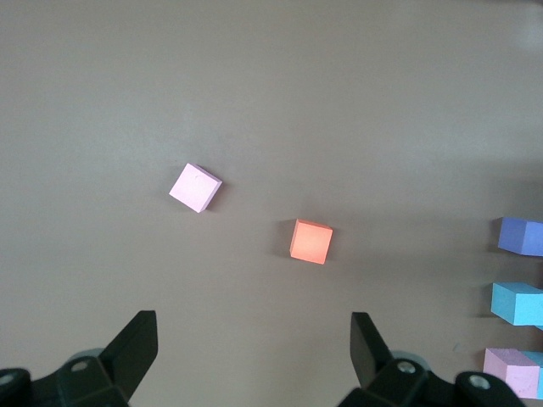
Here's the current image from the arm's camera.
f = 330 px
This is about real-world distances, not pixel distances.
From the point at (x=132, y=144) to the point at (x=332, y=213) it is 0.391 m.
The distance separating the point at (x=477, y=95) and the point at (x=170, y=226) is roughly 0.622 m.
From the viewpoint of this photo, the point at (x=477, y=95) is 0.605 m away.
